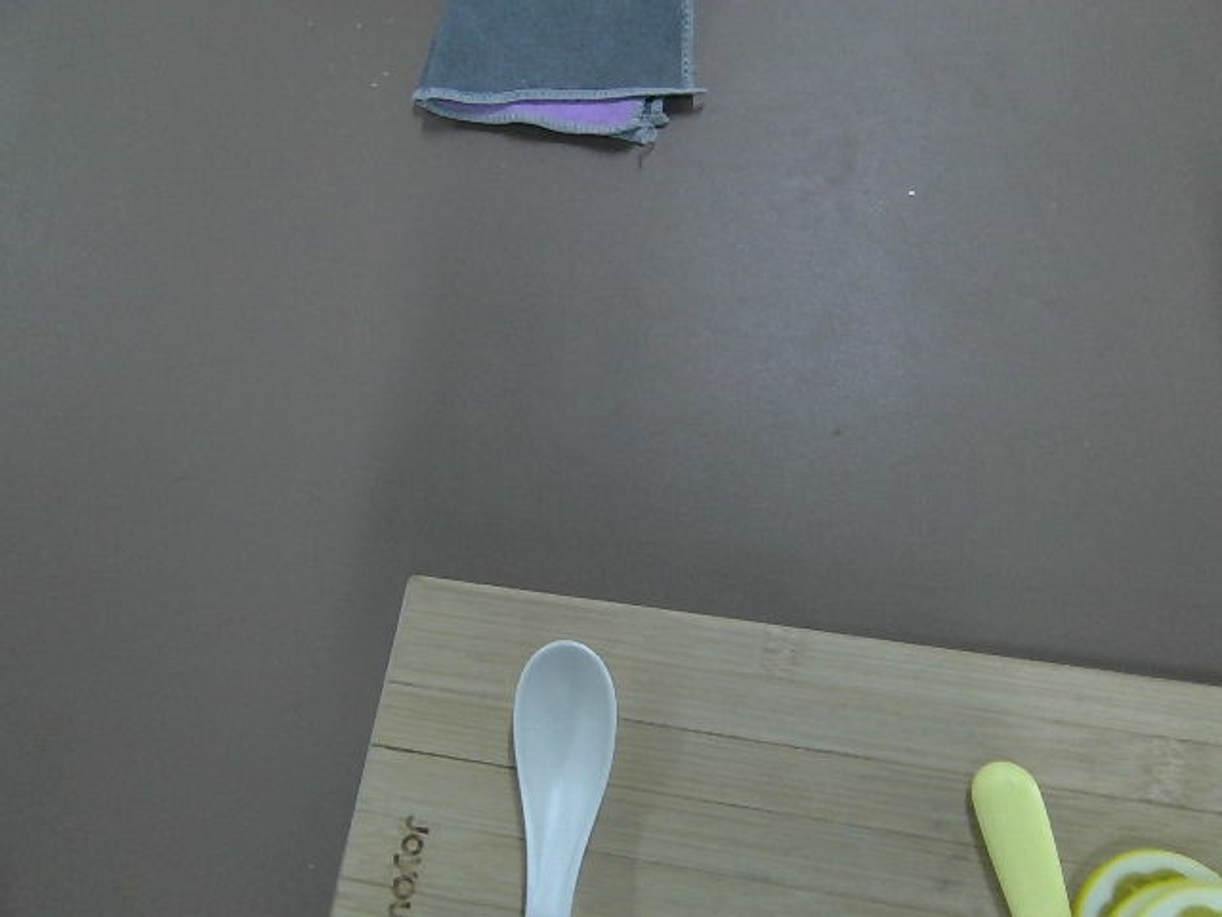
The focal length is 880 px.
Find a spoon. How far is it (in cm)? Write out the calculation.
Position in the image: (566, 692)
Edges: (518, 778), (606, 778)
Apparent size = 606 - 518 = 88 px
Real size ≈ 3.0 cm
Distance from the camera = focal length · real size / apparent size = 880 · 3.0 / 88 = 30.0 cm
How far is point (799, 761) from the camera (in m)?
0.310
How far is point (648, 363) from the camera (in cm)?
38.3
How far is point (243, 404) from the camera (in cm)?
39.0
